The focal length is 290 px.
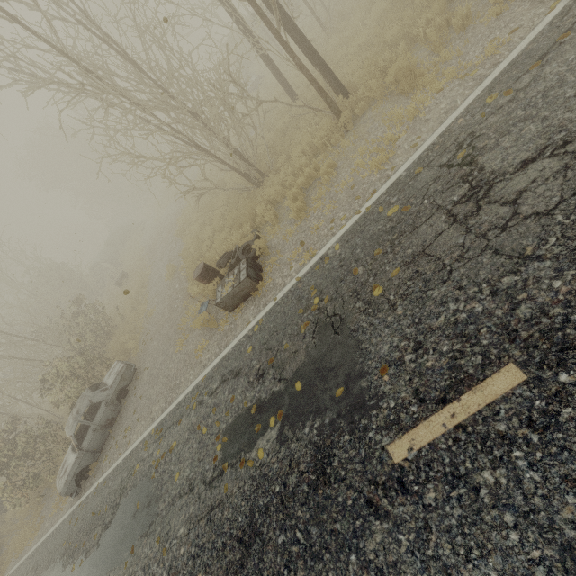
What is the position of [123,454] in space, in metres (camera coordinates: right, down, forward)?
(-4.66, 4.71, 8.17)

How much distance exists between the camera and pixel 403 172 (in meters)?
5.07

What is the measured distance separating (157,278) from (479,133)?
15701mm

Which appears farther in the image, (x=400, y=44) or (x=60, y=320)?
(x=60, y=320)

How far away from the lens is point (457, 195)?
3963 mm

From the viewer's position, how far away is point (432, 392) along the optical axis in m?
3.04

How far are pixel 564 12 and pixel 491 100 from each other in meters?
1.48

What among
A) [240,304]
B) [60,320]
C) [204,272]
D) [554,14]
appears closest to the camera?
[554,14]

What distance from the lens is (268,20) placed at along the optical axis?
625cm

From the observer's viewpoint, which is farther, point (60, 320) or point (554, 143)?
point (60, 320)

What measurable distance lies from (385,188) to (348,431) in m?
4.08

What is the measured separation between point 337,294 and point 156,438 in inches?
233

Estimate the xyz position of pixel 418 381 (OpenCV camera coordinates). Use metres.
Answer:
(1.44, 1.03, 3.20)

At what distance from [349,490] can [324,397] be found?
110 centimetres

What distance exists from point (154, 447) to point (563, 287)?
8.15 m

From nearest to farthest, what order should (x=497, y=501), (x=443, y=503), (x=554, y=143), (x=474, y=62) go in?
(x=497, y=501) → (x=443, y=503) → (x=554, y=143) → (x=474, y=62)

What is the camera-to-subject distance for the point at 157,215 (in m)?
27.1

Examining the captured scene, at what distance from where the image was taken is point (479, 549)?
7.52 feet

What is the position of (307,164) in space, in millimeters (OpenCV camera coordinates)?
(556, -3558, 8281)

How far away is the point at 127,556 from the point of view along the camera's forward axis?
563 cm

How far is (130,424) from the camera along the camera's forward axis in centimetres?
914

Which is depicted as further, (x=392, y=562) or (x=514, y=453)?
(x=392, y=562)

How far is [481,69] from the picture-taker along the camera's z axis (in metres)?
5.04
